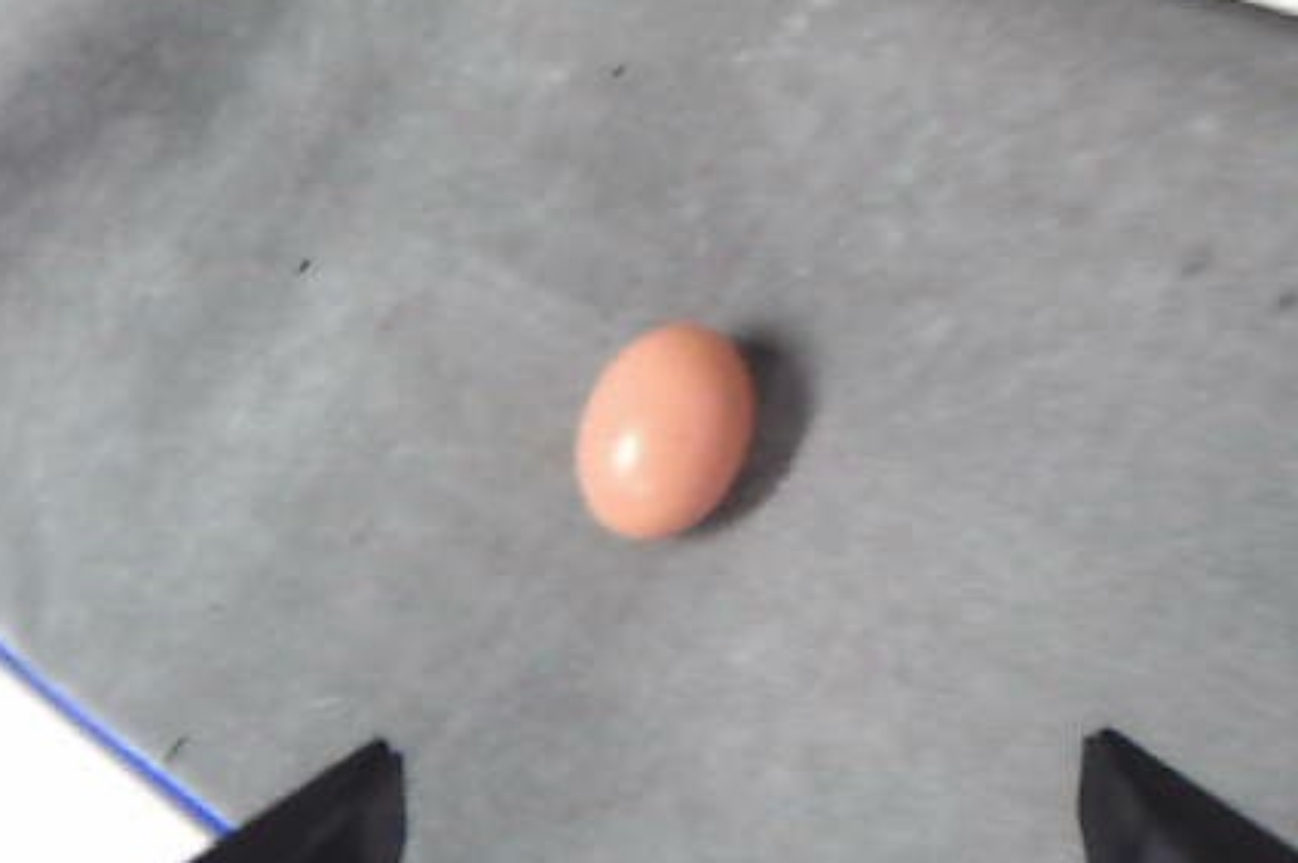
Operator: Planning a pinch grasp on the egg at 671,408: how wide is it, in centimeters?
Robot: 4.3
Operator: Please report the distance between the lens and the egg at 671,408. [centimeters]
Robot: 34.5
